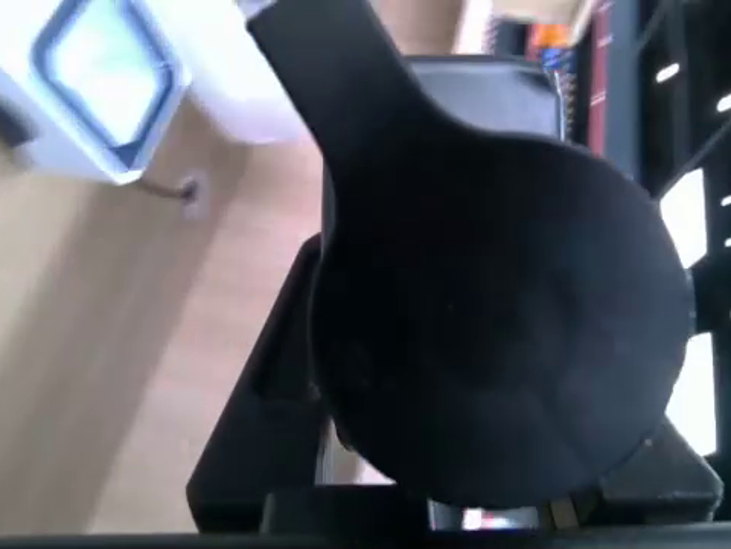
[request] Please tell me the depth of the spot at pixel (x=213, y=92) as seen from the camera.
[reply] ~417 mm.
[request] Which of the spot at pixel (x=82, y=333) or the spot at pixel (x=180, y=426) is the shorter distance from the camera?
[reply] The spot at pixel (x=82, y=333).
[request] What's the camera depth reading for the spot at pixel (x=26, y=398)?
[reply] ~347 mm.
